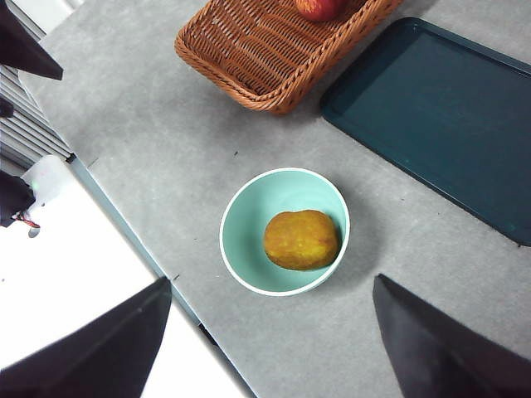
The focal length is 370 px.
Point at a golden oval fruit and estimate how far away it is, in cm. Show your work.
Position in the image: (300, 239)
Edge pixels: (301, 211), (301, 270)
Size in pixels = 270 - 211 = 59 px
Physical size ≈ 5.5 cm
Distance from the camera = focal length * physical size / size in pixels = 370 * 5.5 / 59 = 34.5 cm
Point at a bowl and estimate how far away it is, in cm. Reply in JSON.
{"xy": [247, 225], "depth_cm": 37.5}
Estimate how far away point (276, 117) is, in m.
0.453
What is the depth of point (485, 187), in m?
0.343
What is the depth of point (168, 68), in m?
0.545
